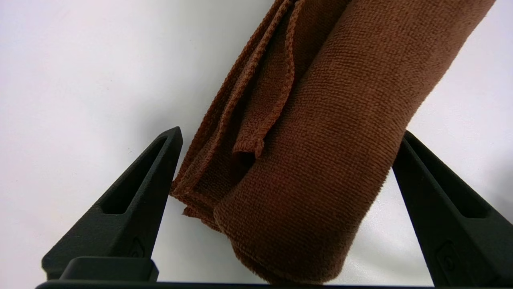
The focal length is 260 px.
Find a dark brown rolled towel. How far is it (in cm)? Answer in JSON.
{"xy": [320, 140], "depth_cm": 8.6}
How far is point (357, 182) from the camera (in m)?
0.085
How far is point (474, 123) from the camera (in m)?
0.147
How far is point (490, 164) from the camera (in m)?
0.148
